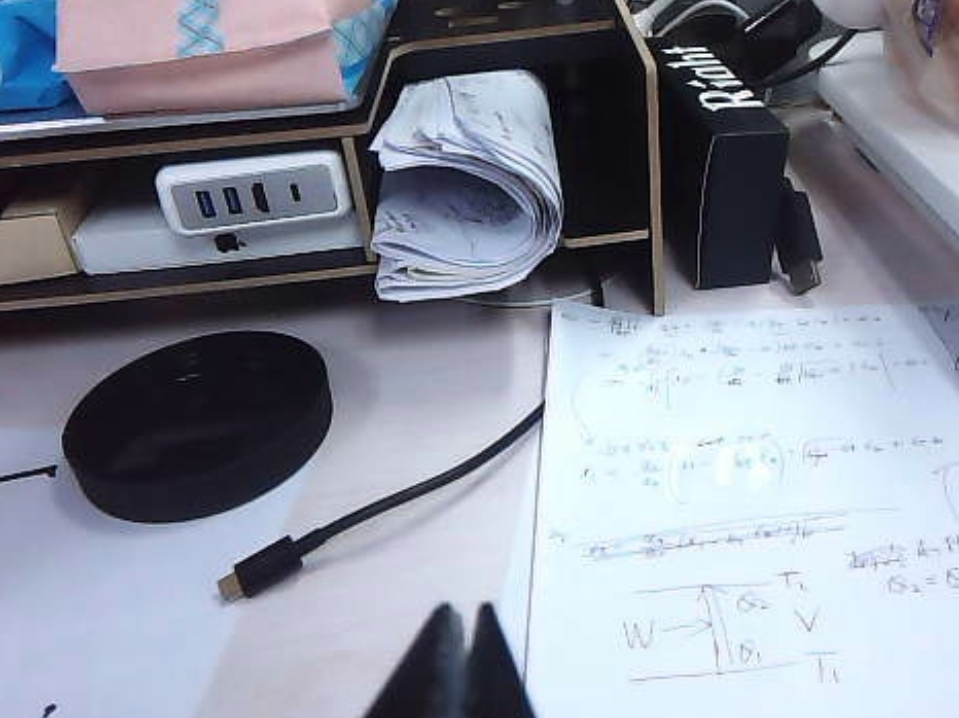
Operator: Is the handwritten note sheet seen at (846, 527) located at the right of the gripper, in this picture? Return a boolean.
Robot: True
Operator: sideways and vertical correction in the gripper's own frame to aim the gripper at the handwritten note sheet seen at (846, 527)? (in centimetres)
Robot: 10.0 centimetres to the right, 15.7 centimetres down.
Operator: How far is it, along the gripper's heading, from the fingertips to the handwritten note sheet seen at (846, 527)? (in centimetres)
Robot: 15.6 centimetres.
